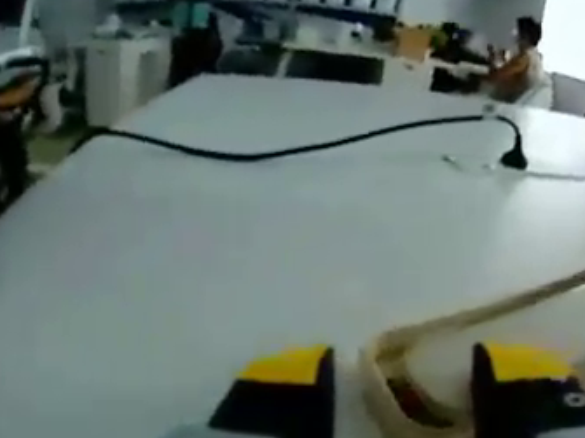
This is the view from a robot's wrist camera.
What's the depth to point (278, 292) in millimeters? 199 mm, roughly.
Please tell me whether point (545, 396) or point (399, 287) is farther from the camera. My answer is point (399, 287).
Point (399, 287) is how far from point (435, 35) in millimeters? 3001 mm or so.
